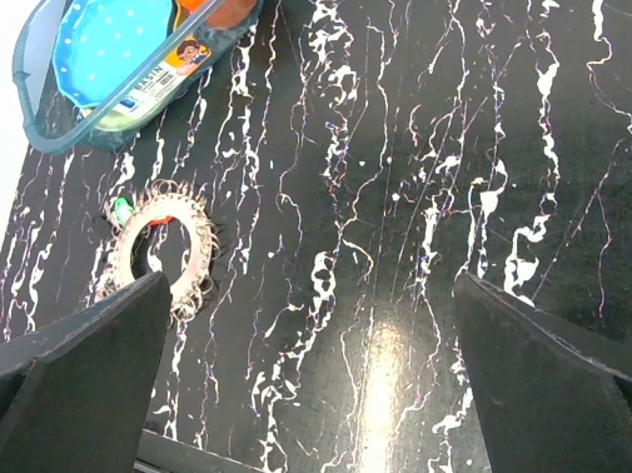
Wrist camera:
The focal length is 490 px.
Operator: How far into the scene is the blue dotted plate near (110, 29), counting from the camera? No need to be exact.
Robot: 0.62 metres
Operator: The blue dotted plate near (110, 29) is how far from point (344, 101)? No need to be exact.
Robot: 0.35 metres
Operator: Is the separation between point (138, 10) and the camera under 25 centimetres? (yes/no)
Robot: no
